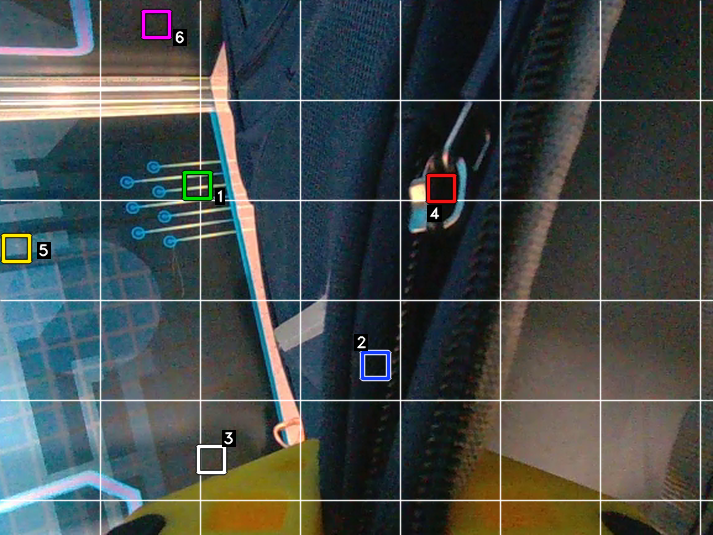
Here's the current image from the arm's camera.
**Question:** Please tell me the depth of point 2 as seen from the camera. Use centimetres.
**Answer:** Along the camera's viewing axis, point 2 is 6.9 centimeters out.

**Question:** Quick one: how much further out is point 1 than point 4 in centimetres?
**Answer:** The depth gap between point 4 and the farther point 1 is 66.6 centimeters.

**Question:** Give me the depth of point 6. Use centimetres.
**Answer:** The range from the camera to point 6 is 57.9 centimeters.

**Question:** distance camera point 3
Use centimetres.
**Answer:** From where the picture was taken, point 3 is about 70.0 centimeters away.

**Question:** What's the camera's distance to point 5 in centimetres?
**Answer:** Looking through the camera, point 5 is about 62.7 centimeters away.

